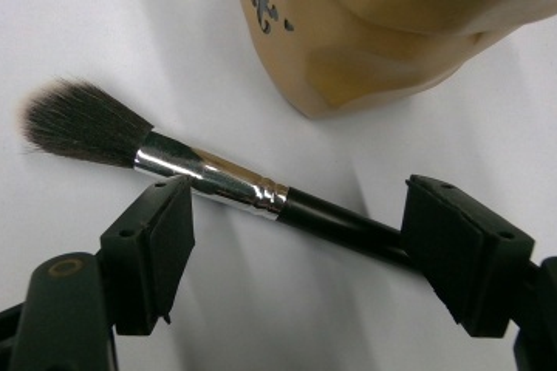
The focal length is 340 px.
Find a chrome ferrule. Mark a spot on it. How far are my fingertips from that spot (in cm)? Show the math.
Where the fingertips would meet: pixel (295, 205), depth ≈ 11.2 cm
Chrome ferrule: pixel (225, 181), depth ≈ 10.1 cm
Forward = object depth − fingertip depth = 10.1 − 11.2 = -1.1 cm
Right of the fingertips ≈ -2.2 cm
Down from the fingertips ≈ -0.8 cm
Distance = √(forward² + right² + down²) = √((-1.1)² + (-2.2)² + (-0.8)²) = 2.6 cm
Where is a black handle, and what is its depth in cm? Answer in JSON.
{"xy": [311, 214], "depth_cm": 10.4}
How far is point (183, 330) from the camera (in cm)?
10.7
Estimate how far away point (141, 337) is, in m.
0.106
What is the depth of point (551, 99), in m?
0.131
